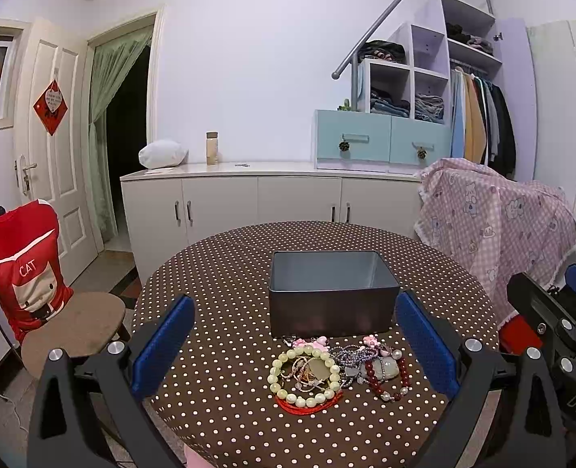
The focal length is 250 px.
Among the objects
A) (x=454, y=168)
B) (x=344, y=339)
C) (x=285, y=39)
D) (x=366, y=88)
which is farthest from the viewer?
(x=285, y=39)

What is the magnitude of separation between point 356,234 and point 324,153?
677mm

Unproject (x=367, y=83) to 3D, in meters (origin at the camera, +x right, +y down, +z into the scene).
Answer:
(0.379, -0.725, 1.009)

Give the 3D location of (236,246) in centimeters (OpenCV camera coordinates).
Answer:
(-10.3, 2.5, 49.1)

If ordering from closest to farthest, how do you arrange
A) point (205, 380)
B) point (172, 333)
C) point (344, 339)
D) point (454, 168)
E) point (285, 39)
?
point (172, 333) → point (205, 380) → point (344, 339) → point (454, 168) → point (285, 39)

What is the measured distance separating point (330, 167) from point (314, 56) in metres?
0.773

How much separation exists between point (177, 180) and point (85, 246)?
1376 millimetres

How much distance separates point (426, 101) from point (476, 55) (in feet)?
1.860

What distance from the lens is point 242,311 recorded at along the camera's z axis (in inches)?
12.10

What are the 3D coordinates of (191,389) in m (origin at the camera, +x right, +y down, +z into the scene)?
(-0.091, 0.147, 0.189)

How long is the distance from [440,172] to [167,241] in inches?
54.83

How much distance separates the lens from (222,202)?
3.674ft

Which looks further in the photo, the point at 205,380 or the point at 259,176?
the point at 259,176

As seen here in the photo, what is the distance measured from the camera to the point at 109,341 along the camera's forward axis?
0.518 meters

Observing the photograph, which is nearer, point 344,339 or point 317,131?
point 344,339

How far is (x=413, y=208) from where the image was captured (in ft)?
3.607

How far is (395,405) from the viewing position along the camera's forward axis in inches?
6.76

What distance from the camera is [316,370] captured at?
0.691 feet

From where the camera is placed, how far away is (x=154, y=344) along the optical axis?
7.1 centimetres

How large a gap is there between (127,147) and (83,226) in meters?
0.805

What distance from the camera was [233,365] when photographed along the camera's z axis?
8.82 inches

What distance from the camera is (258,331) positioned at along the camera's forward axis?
0.276 meters

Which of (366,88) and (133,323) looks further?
(366,88)
